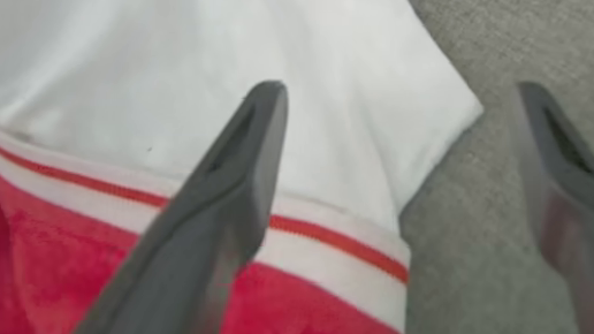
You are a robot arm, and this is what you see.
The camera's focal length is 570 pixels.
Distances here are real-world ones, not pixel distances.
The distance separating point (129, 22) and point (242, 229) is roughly 8.4 cm.
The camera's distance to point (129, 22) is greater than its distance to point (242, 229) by 6.0 cm.
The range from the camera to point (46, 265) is 15.1 cm.
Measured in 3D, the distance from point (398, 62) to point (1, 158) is 9.5 cm.
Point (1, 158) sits 14.1 cm from the camera.
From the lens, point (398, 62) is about 13.7 cm away.
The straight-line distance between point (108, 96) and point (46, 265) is 4.3 cm.
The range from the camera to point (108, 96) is 14.5 cm.
